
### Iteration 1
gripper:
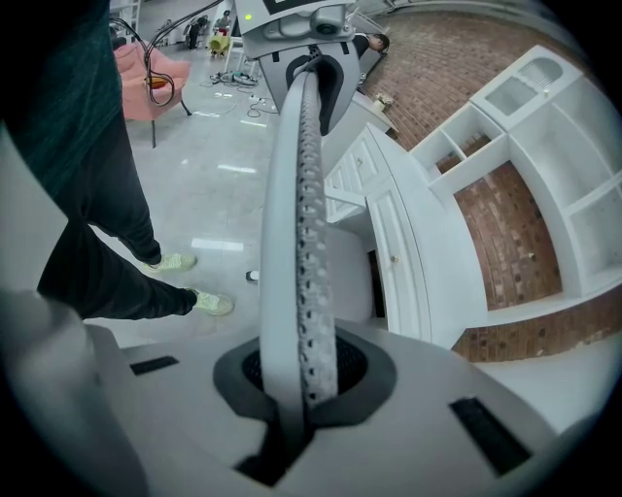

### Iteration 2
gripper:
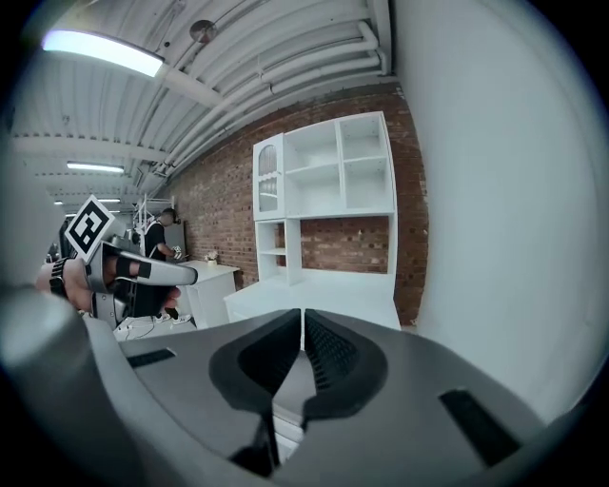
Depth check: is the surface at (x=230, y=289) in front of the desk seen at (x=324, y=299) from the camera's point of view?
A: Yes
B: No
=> B
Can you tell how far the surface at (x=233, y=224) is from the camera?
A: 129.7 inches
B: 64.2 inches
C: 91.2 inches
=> B
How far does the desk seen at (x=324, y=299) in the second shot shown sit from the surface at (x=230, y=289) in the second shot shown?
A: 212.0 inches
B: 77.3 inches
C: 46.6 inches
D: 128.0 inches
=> C
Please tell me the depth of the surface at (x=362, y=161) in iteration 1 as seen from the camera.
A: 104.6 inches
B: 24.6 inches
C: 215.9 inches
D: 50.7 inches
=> B
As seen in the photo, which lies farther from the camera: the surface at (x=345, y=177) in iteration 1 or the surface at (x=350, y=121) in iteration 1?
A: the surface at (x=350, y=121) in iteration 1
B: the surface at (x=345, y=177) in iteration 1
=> A
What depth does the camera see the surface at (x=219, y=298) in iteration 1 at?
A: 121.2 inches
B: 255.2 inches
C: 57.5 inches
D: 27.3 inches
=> D
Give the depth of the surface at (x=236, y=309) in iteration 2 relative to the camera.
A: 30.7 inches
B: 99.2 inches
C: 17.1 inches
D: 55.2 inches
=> A
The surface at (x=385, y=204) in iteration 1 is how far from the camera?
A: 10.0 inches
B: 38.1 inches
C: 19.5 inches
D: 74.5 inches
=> C
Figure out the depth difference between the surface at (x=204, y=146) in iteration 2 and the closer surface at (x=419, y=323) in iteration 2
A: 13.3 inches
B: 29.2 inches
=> B
